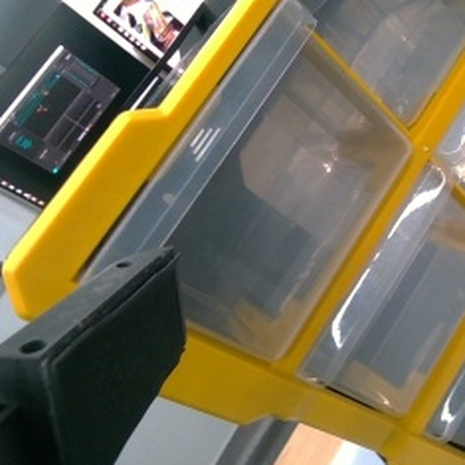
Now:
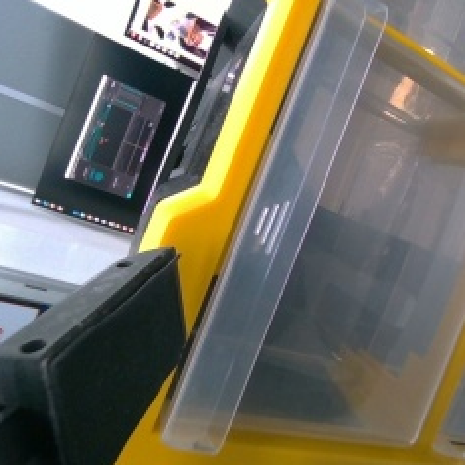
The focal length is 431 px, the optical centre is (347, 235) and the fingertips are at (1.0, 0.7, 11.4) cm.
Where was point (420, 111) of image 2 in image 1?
[344, 122]
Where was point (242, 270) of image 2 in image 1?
[175, 170]
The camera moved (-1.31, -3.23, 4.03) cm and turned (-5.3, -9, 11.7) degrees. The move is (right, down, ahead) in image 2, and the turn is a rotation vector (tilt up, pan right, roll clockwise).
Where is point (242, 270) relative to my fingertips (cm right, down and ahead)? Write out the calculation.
In image 1: (175, 170)
Lens distortion: small
With the camera's turn undone = (175, 170) rotated by (5.3, 9, -11.7) degrees = (234, 162)
Disparity in y = 162 − 270 = -108 px
Pixels from centre = 162 − 235 = -73 px
Depth = (focal length × move down − pixels from centre × move ahead) / disparity = (431 × (-3.23) − (-73) × 4.03) / (-108) = (-1392.13 − (-294.19)) / (-108) = -1097.94 / (-108) = 10.2 cm
Right of the camera = (x − centre x) × depth / focal length = (242 − 347) × 10.2 / 431 = -2.5 cm
Down from the camera = (y − centre y) × depth / focal length = (270 − 235) × 10.2 / 431 = 0.8 cm
From the fingertips = (right, down, depth) − fingertips = (-2.5, 0.8, 10.2) − (1.0, 0.7, 11.4) = (-3.5, 0.1, -1.2) cm
Between the fingers? maybe
